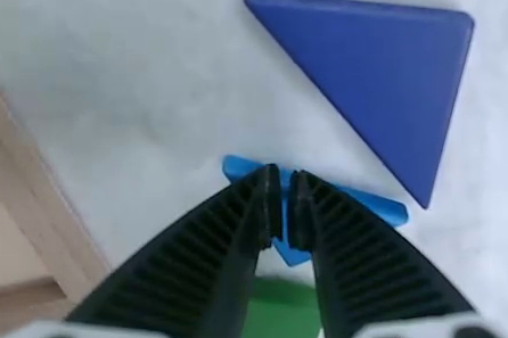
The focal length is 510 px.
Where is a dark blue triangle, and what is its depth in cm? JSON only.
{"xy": [377, 71], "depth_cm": 10.6}
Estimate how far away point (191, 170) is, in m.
0.129
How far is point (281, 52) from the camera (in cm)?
11.3
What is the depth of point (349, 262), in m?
0.095
